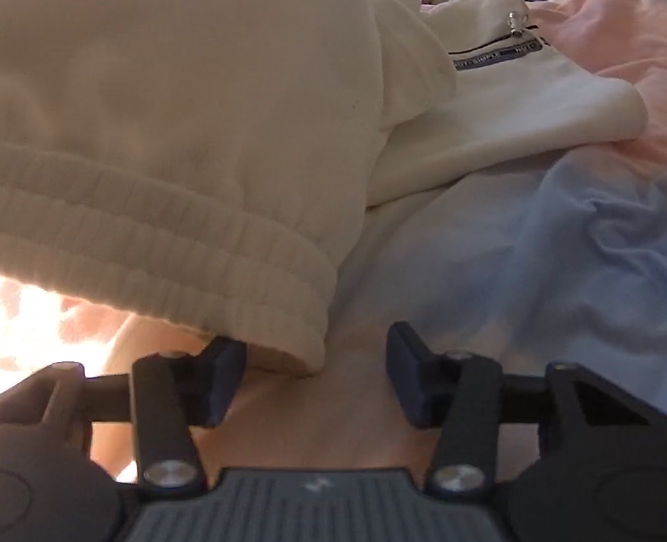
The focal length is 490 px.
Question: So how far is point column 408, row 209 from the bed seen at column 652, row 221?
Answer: 118 mm

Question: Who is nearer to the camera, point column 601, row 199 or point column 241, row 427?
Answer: Should be point column 241, row 427.

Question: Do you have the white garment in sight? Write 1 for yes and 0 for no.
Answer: 1

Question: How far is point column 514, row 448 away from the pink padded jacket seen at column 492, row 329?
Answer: This image doesn't seem to have a pink padded jacket in it.

